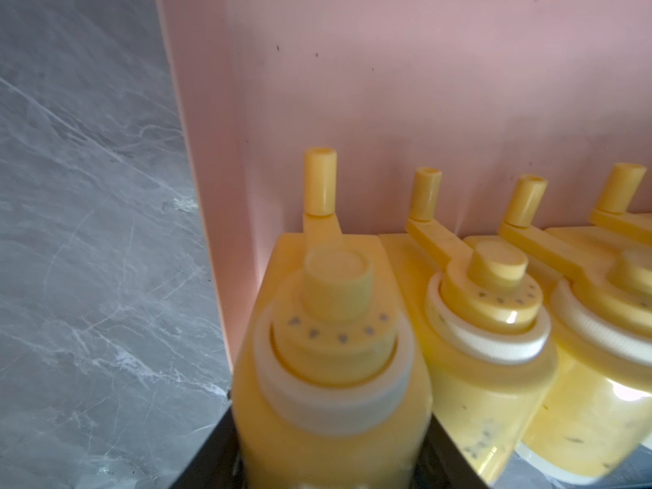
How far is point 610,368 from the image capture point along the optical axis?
83 mm

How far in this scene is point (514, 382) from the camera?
7.4cm

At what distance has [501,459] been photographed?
0.090 metres

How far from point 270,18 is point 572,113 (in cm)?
13.9

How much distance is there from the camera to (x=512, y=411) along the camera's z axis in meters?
0.076

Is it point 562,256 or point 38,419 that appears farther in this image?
point 38,419

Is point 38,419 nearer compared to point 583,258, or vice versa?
point 583,258

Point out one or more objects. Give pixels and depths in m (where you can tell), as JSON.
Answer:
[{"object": "pink box", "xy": [455, 85], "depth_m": 0.116}, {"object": "yellow sharpener", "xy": [329, 338]}]

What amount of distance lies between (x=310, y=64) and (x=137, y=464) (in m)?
0.305

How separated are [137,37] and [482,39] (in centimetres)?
13.5

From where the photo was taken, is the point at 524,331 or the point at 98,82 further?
the point at 98,82

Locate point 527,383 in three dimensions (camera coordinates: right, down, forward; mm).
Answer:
(55, 35, 74)

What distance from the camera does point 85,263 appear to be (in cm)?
14.3

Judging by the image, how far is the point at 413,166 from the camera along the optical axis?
0.428 feet

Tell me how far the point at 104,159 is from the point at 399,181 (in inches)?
5.28

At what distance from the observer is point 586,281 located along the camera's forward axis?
9.2cm

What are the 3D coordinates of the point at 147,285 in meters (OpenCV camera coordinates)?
(-0.098, 0.021, 0.152)

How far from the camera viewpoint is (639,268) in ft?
0.269
